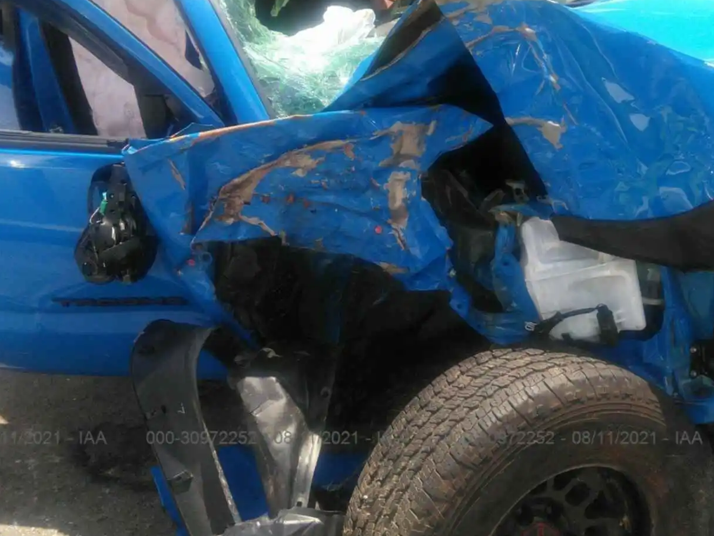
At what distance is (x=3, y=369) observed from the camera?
9.18 feet

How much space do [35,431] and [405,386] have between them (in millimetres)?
1676

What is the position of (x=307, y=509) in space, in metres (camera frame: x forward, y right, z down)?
(2.01, -0.11, 0.57)

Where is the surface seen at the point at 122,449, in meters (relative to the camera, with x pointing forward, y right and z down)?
(3.18, -0.86, 0.67)

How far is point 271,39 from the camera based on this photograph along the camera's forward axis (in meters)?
2.39

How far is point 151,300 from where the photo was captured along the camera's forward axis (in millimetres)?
2464

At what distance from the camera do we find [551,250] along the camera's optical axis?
6.40 feet

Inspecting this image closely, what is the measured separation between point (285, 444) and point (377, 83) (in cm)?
95

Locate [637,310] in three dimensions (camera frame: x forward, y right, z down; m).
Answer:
(1.95, 0.67, 0.10)

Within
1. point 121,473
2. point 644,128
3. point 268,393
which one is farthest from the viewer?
point 121,473

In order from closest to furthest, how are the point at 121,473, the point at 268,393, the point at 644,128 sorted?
the point at 644,128 → the point at 268,393 → the point at 121,473

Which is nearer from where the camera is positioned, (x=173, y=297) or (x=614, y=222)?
(x=614, y=222)

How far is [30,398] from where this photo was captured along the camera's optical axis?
3541mm

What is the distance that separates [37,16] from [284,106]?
72 centimetres

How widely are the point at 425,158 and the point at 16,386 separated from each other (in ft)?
8.00

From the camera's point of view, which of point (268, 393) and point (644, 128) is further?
point (268, 393)

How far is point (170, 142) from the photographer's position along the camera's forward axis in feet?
6.22

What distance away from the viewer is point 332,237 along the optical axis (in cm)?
200

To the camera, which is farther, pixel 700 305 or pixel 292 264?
pixel 292 264

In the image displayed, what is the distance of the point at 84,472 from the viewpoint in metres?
3.08

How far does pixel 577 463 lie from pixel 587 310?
36cm

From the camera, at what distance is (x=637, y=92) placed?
1718 millimetres

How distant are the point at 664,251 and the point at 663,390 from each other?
1.27 ft
